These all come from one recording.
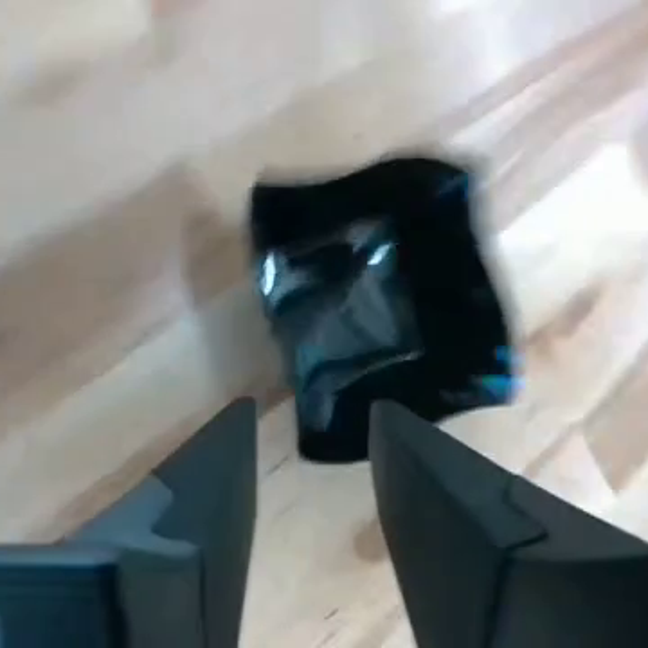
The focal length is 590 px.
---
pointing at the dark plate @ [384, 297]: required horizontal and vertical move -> 23 mm to the right, 5 mm up.
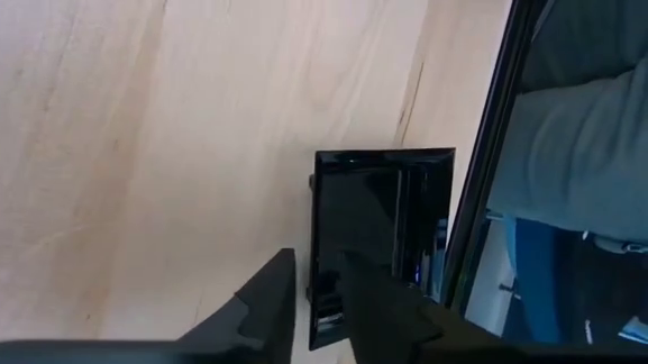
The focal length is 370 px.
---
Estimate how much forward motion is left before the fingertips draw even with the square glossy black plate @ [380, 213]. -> 11 mm.
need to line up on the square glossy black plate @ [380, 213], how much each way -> 18 mm to the right, 13 mm up.
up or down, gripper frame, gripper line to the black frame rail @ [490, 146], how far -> 24 mm up.
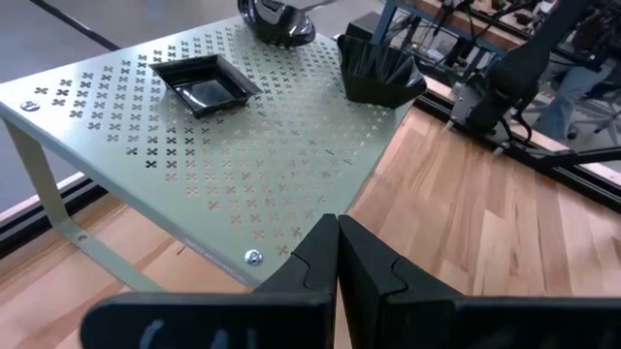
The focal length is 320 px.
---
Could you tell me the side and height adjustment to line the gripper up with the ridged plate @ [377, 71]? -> 54 mm to the right, 48 mm up.
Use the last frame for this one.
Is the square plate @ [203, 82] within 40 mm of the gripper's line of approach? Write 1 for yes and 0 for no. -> 0
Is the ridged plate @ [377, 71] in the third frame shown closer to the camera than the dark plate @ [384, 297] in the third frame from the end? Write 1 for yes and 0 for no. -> 0
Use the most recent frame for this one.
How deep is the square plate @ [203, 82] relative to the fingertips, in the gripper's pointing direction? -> 165 mm.
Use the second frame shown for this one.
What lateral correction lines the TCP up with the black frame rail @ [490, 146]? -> 83 mm to the right.
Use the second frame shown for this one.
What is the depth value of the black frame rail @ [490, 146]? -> 168 mm.
